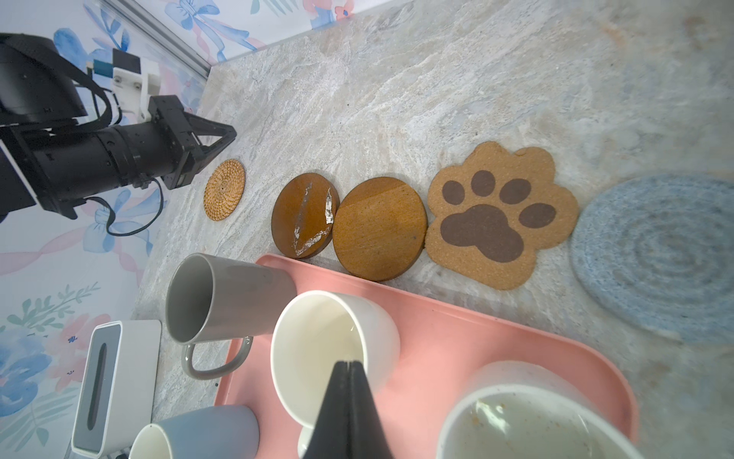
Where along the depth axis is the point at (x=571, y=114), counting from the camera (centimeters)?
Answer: 22.2
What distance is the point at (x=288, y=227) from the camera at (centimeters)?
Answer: 34.7
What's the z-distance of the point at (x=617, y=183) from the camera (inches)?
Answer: 7.7
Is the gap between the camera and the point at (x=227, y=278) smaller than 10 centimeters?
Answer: No.
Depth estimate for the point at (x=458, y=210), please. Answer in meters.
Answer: 0.245
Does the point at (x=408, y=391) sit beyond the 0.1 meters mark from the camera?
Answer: Yes.
